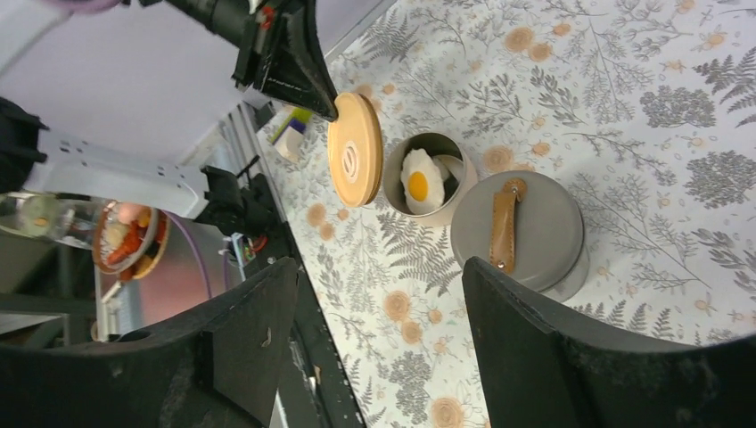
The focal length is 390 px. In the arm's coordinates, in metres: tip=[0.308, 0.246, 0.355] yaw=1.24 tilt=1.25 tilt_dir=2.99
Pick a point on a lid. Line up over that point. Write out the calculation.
Lid: pixel (546, 211)
Going straight down, the gripper lands at: (532, 321)
Error right in the image ≈ 0.046 m
Error up in the image ≈ 0.072 m
Image right, in the arm's axes = (cos(yaw), sin(yaw)) = (cos(1.24), sin(1.24)) = (0.325, 0.946)
Image up, in the arm's axes = (-sin(yaw), cos(yaw)) = (-0.946, 0.325)
Move = error right × image right + error up × image up = 0.046 × (0.325, 0.946) + 0.072 × (-0.946, 0.325) = (-0.053, 0.067) m
Goal = tip + move = (0.308, 0.246) + (-0.053, 0.067) = (0.255, 0.313) m
Distance to move = √((-0.053)² + 0.067²) = 0.085 m
Lined up already (within 0.02 m)? 0.085 ≥ 0.02, so no
